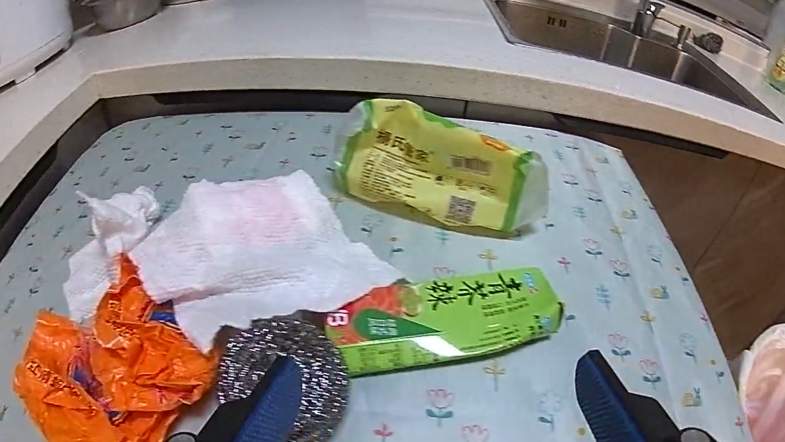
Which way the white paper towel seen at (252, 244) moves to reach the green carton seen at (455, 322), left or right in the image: right.
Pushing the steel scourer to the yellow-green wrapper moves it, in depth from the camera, farther
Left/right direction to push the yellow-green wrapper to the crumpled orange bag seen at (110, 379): left.
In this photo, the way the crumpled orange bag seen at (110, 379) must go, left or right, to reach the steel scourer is right.
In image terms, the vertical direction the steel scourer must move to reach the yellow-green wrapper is up.
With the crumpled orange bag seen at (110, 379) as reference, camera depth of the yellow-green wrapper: farther.
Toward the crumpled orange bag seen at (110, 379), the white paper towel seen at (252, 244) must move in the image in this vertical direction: down.
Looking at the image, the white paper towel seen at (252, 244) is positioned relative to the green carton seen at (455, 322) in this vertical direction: up.
